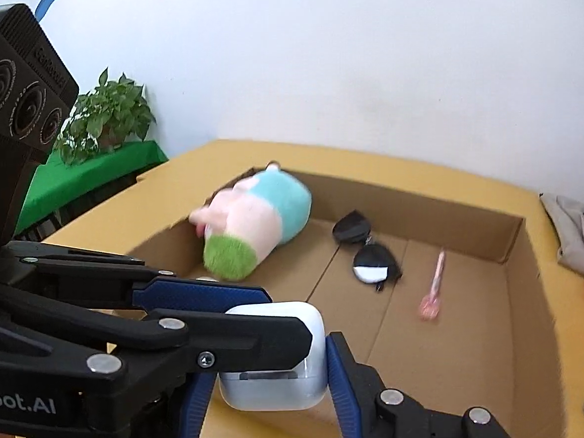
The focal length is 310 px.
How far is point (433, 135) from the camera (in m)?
0.71
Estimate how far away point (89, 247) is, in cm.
49.8
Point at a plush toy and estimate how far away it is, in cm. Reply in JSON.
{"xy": [248, 218], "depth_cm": 35.1}
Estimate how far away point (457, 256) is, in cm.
39.3
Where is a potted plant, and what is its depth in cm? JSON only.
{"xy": [112, 112], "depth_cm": 99.8}
